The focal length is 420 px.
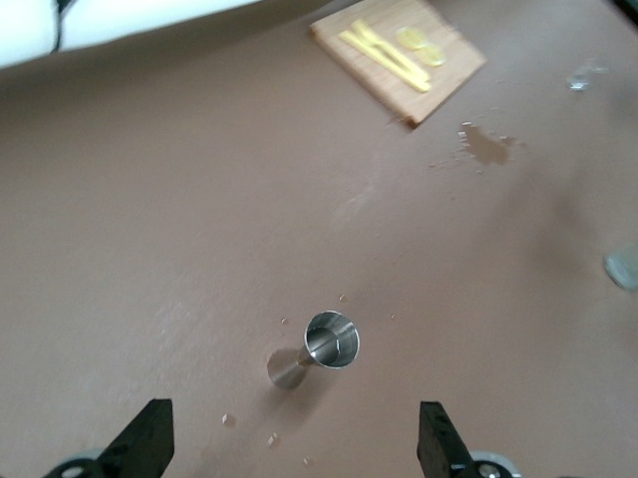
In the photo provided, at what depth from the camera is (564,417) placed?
53.9 centimetres

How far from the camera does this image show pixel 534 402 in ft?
1.742

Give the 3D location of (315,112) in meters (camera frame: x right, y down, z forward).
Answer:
(-0.005, -0.185, 0.615)

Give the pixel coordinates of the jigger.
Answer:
[319,348]

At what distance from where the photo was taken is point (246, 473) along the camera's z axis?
36.8 cm

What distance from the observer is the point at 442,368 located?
0.499 meters

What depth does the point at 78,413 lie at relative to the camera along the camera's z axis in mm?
340

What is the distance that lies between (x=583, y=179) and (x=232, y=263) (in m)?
0.755

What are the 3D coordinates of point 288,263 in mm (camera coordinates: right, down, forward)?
(-35, 29, 483)

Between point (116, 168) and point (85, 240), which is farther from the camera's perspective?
point (116, 168)

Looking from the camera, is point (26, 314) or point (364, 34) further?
point (364, 34)

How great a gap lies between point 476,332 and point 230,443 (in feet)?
1.122

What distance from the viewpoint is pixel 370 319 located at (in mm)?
491

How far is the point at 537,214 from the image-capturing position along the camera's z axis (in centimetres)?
72.1

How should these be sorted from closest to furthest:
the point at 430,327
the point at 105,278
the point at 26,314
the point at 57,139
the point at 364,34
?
the point at 26,314, the point at 105,278, the point at 57,139, the point at 430,327, the point at 364,34

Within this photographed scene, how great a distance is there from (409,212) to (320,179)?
13.9 cm

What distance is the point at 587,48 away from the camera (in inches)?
46.55

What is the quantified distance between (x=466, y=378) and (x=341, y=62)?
0.515m
